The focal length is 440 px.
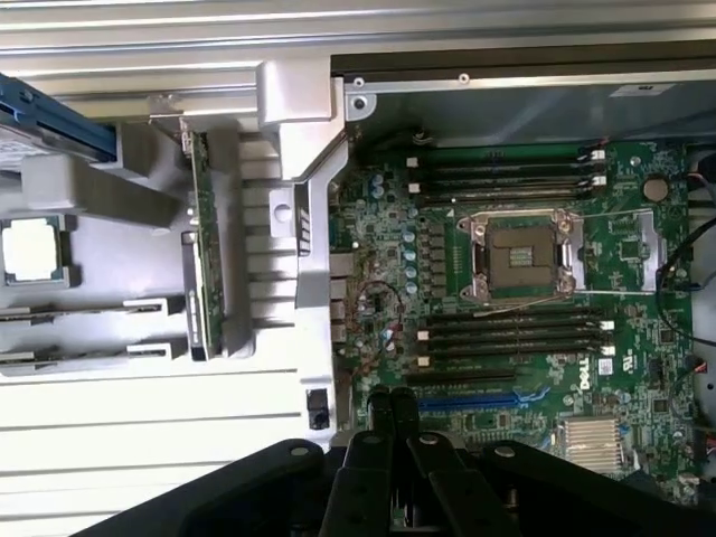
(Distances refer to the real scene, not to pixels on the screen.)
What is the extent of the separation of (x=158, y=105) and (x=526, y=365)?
32.6cm

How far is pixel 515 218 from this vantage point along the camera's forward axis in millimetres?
358

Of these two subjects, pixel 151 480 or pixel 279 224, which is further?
pixel 151 480

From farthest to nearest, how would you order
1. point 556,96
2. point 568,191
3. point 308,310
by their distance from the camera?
1. point 568,191
2. point 556,96
3. point 308,310

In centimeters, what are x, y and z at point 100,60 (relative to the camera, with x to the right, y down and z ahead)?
(-22.2, -18.4, 37.6)

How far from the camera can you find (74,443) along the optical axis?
38.2 centimetres

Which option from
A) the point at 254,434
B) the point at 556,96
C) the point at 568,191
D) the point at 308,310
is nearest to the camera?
the point at 308,310

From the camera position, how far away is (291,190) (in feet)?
0.73

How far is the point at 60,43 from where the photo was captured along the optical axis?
37.6 centimetres

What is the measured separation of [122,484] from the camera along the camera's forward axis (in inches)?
15.04

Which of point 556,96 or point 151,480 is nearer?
point 556,96

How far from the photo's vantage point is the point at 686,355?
1.189 feet

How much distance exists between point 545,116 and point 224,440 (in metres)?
0.36

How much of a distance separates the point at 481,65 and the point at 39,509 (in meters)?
0.49

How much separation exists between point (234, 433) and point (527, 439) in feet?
0.82

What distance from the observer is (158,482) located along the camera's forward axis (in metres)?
0.38

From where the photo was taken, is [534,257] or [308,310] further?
[534,257]

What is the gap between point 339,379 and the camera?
0.33 metres

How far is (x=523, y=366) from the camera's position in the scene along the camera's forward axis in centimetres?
36.2

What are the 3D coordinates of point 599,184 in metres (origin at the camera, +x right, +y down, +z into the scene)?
(0.188, -0.070, 0.340)

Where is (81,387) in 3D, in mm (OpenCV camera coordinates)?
(-242, 100, 382)

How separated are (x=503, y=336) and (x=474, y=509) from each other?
0.982 ft

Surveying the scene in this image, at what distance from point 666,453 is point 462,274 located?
0.23m
